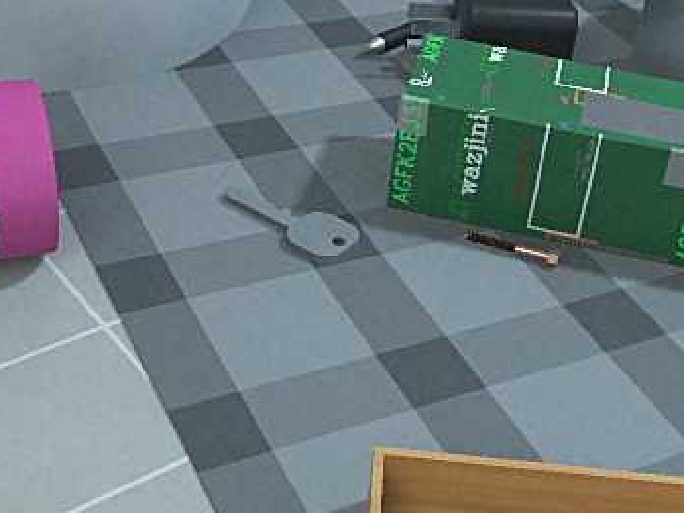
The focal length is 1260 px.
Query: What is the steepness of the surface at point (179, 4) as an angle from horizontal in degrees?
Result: 75
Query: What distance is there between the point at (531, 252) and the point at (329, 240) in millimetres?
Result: 59
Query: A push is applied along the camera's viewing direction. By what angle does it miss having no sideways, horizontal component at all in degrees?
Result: 53
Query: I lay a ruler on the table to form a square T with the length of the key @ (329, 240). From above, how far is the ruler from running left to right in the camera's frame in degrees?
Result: 59
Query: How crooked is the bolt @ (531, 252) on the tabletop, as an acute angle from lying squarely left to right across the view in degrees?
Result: 19
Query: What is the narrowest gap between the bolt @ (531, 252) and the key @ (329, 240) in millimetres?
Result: 32
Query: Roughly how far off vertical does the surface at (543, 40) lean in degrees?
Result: 2
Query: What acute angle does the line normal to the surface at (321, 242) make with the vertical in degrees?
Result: 0
